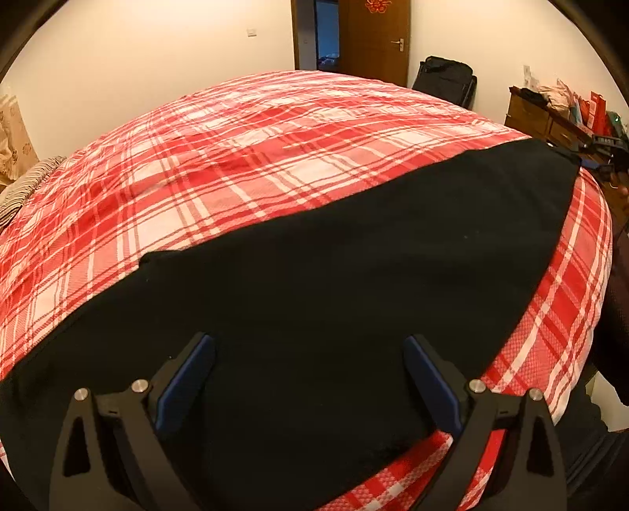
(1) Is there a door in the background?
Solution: Yes, a brown one
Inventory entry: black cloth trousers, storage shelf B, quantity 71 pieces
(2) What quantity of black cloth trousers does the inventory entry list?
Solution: The entry lists 71 pieces.
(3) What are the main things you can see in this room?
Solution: A bed with a checked cover, black cloth, a door, a black bag, a wooden cabinet and gripper jaws
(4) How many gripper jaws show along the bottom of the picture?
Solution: Two
(5) What's the camera's distance to the black pants located at [314, 314]?
Solution: ~4.5 inches
